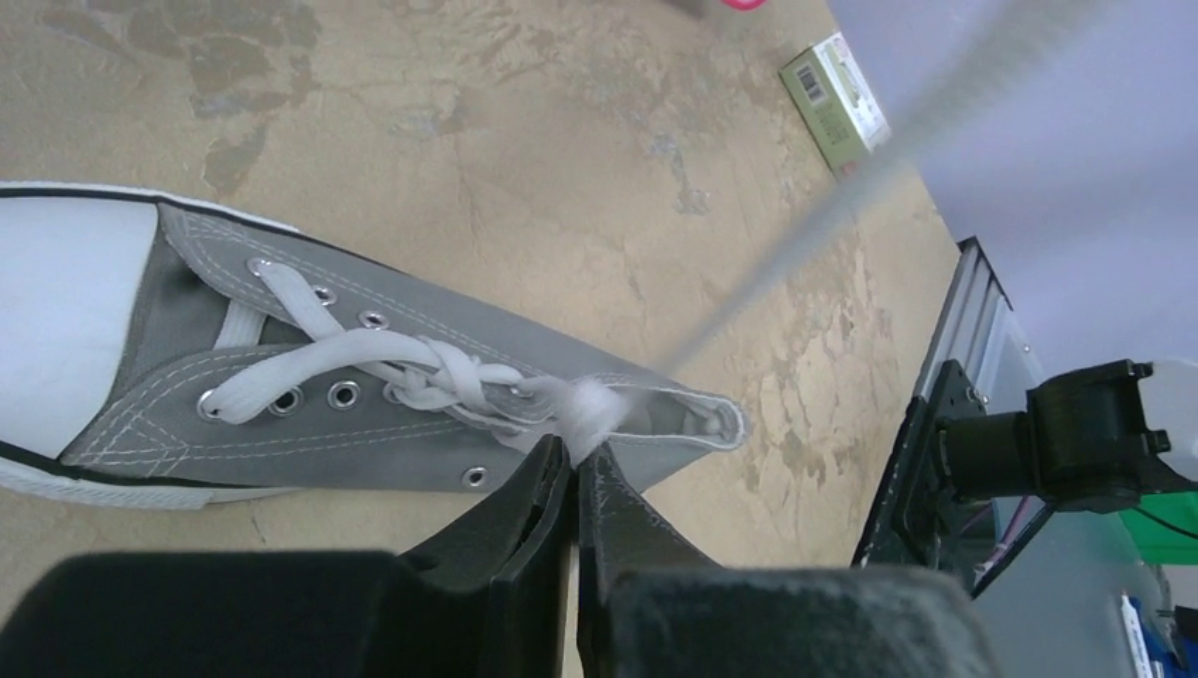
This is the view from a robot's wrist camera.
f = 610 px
### Suppose a robot must pull the grey canvas sneaker, not push it, so it lines up with the image centre. Which side of the grey canvas sneaker should the gripper hold, right or left?
Right

### Where should a robot be, left or right of the grey canvas sneaker, to pull it away from the side edge of the picture it's nearest?
Right

